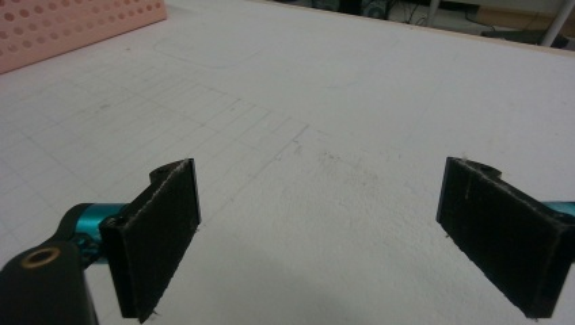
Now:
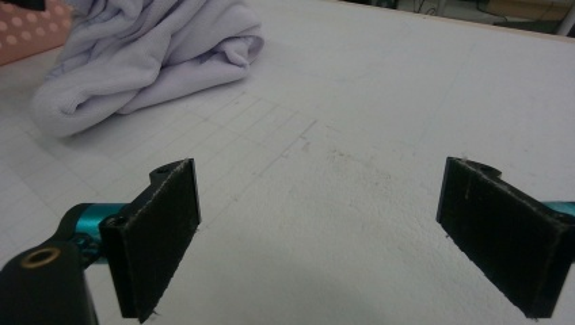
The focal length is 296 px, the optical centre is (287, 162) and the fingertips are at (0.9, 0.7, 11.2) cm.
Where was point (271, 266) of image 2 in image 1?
[265, 261]
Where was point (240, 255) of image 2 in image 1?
[236, 252]
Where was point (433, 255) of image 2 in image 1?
[416, 249]
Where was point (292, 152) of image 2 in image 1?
[285, 155]
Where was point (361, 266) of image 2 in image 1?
[349, 259]
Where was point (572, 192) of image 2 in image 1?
[556, 192]
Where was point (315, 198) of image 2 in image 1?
[306, 197]
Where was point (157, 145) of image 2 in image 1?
[157, 149]
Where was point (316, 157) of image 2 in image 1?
[308, 160]
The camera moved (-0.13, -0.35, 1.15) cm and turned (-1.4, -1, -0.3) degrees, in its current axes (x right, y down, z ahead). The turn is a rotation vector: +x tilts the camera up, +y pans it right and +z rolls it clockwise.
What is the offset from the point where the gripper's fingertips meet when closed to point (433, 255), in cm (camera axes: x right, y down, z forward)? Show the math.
Same point in image 1: (416, 249)
Lens distortion: small
With the camera's turn undone = (416, 249) rotated by (1.4, 1, 0.3) degrees = (421, 243)
Parallax in x = 421 - 433 = -12 px
Pixels from centre = 421 - 287 = 134 px
Depth = (focal length · move right - pixels from centre · move ahead) / parallax = (296 · (-0.13) - 134 · 1.15) / (-12) = (-38.48 - 154.1) / (-12) = -192.58 / (-12) = 16.0 cm
Right of the camera = (x - centre x) · depth / focal length = (433 - 287) · 16.0 / 296 = 7.9 cm
Down from the camera = (y - centre y) · depth / focal length = (255 - 162) · 16.0 / 296 = 5.0 cm
From the fingertips = (right, down, depth) - fingertips = (7.9, 5.0, 16.0) - (0.9, 0.7, 11.2) = (7.0, 4.3, 4.8) cm
Between the fingers? no
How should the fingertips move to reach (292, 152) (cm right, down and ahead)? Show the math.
Same point in image 1: (285, 155)
Lens distortion: small
With the camera's turn undone = (285, 155) rotated by (1.4, 1, 0.3) degrees = (290, 148)
Parallax in y = 148 - 152 = -4 px, too small to triangulate
Estimated depth ≈ 21.0 cm
Right of the camera = (x - centre x) · depth / focal length = (292 - 287) · 21.0 / 296 = 0.4 cm
Down from the camera = (y - centre y) · depth / focal length = (152 - 162) · 21.0 / 296 = -0.7 cm
From the fingertips = (right, down, depth) - fingertips = (0.4, -0.7, 21.0) - (0.9, 0.7, 11.2) = (-0.5, -1.4, 9.8) cm
Between the fingers? no
